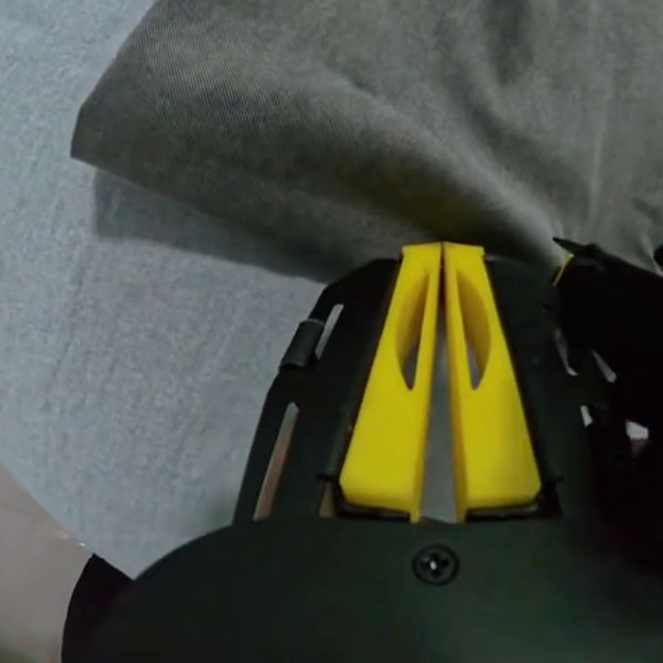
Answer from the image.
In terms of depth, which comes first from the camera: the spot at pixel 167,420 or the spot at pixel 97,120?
spot at pixel 97,120

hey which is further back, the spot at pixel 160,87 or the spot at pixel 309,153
spot at pixel 309,153

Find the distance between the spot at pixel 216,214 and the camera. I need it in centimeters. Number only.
18.6

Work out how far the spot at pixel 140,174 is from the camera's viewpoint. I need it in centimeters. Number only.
16.1

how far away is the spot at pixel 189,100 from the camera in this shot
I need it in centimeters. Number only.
14.4

